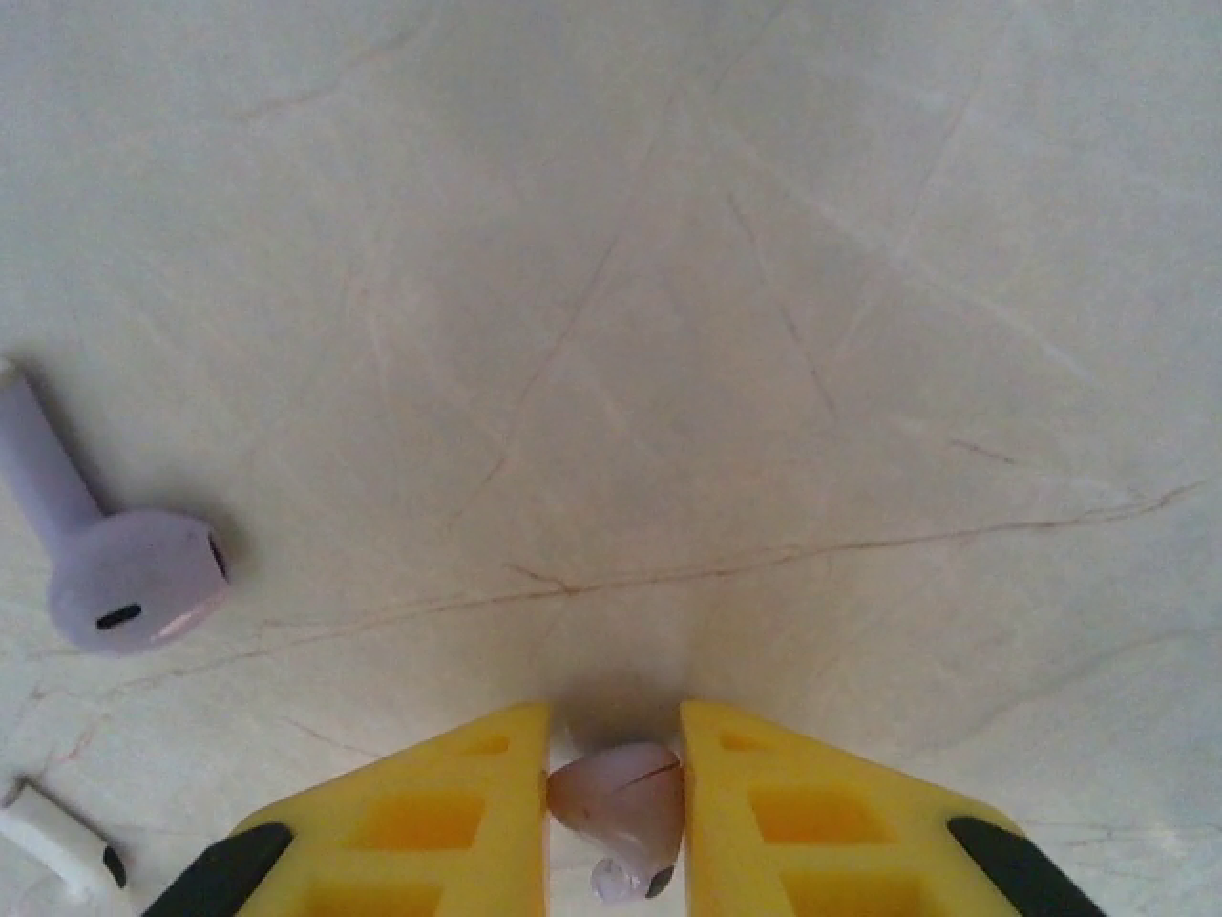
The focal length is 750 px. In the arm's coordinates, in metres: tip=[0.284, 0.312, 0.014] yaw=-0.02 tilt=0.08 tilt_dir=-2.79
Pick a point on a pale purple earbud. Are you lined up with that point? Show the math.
Pale purple earbud: at (138, 574)
Spot straight below the gripper: (614, 744)
Offset right in the picture ≈ -0.048 m
Offset up in the picture ≈ 0.030 m
Picture right, in the arm's axes = (cos(yaw), sin(yaw)) = (cos(-0.02), sin(-0.02)) = (1.000, -0.020)
Picture up, in the arm's axes = (-sin(yaw), cos(yaw)) = (0.020, 1.000)
Move = offset right × picture right + offset up × picture up = -0.048 × (1.000, -0.020) + 0.030 × (0.020, 1.000) = (-0.047, 0.031) m
New position = tip + move = (0.284, 0.312) + (-0.047, 0.031) = (0.237, 0.343) m
Length of the move = √((-0.047)² + 0.031²) = 0.056 m
Lined up (within 0.02 m)? 0.056 ≥ 0.02, so no
